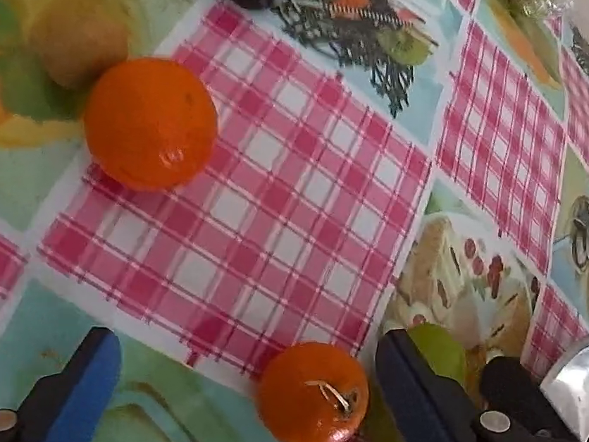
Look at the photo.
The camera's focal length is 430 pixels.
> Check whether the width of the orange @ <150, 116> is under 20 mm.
No
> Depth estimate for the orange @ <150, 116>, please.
Roughly 113 mm
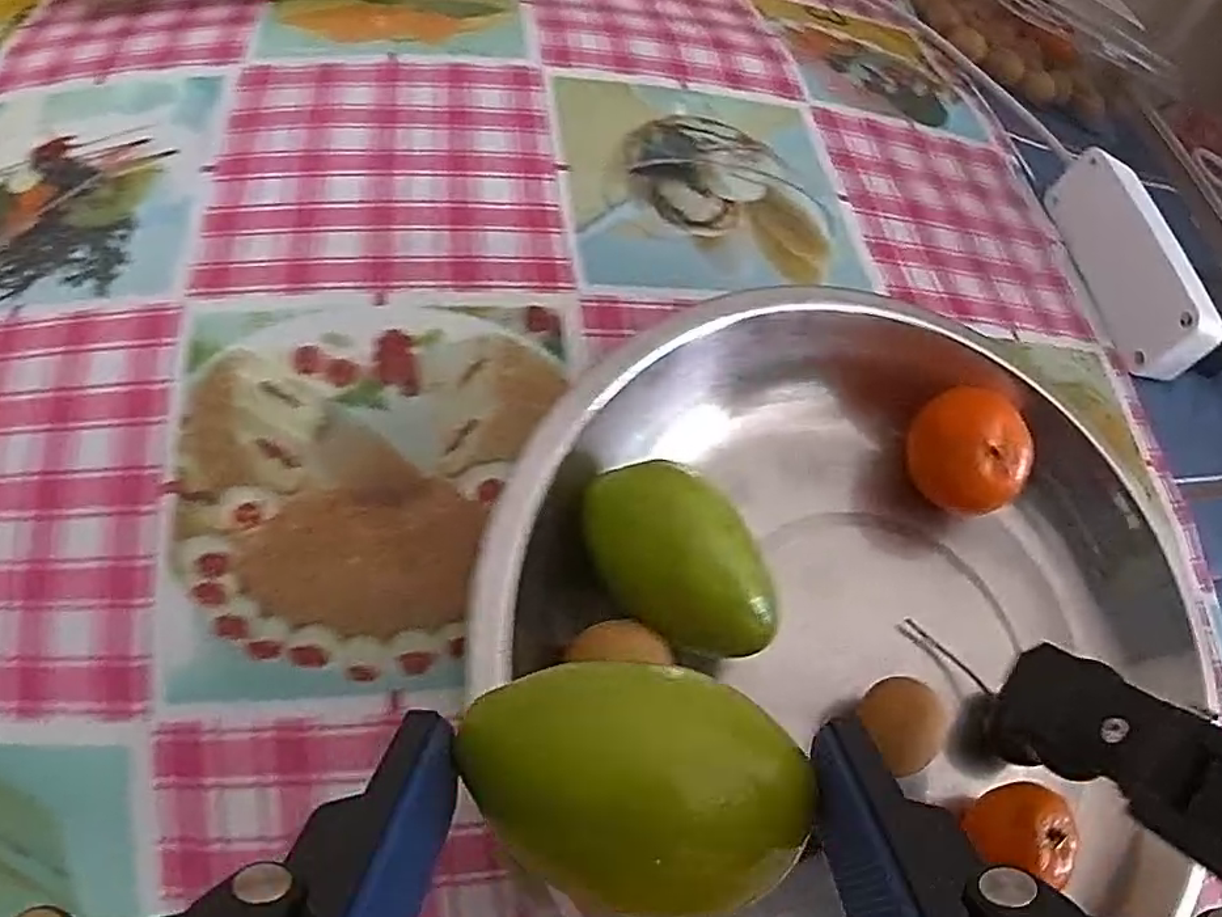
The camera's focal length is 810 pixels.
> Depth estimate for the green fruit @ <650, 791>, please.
Roughly 98 mm
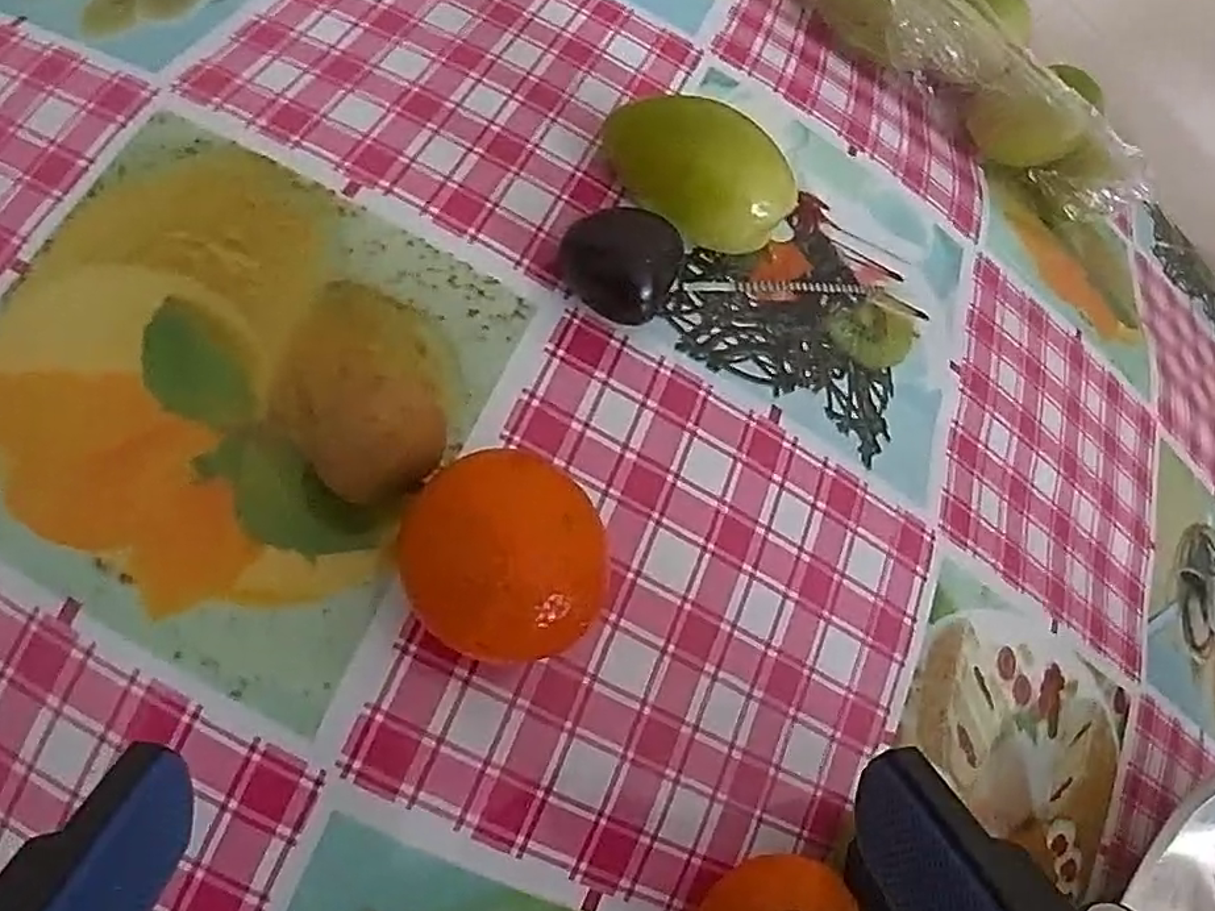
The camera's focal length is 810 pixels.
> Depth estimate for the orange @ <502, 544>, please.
Roughly 142 mm
